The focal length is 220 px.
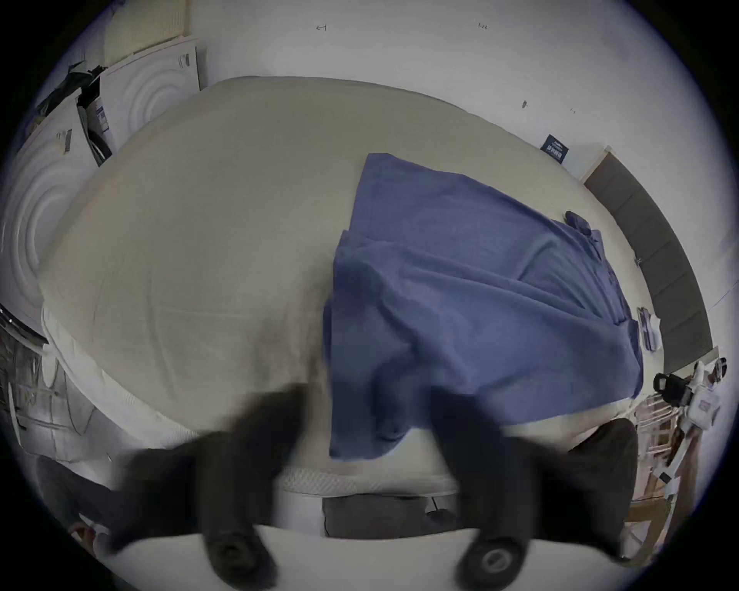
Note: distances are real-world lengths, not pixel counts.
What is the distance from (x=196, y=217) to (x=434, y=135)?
47.7cm

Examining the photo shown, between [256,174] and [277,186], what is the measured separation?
0.156ft

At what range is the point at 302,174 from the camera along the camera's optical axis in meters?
0.239

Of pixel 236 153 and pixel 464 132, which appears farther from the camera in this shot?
pixel 464 132

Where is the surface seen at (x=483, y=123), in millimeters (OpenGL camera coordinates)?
(470, 720, -637)

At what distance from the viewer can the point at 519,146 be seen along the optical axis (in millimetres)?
600

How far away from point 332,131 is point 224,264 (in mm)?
304

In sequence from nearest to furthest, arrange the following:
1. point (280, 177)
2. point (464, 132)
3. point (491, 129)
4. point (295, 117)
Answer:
point (280, 177) → point (295, 117) → point (464, 132) → point (491, 129)

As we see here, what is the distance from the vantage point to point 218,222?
18.9 cm

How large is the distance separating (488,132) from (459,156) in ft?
1.417

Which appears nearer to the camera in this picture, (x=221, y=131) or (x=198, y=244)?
(x=198, y=244)

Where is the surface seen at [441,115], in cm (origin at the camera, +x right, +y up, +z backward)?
(23.0, 58.3, -51.8)

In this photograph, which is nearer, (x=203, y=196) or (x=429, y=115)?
(x=203, y=196)

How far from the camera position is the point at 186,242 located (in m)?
0.175

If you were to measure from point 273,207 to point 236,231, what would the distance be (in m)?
0.047

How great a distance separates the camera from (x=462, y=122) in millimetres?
526

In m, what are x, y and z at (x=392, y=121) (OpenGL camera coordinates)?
(0.050, 0.387, -0.382)

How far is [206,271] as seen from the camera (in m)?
0.170

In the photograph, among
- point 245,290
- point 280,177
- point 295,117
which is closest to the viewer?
point 245,290

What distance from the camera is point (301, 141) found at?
27.9 centimetres

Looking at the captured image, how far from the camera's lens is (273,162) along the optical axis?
0.798 ft

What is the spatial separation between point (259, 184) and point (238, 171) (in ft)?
0.181

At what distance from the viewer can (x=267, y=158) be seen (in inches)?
9.71
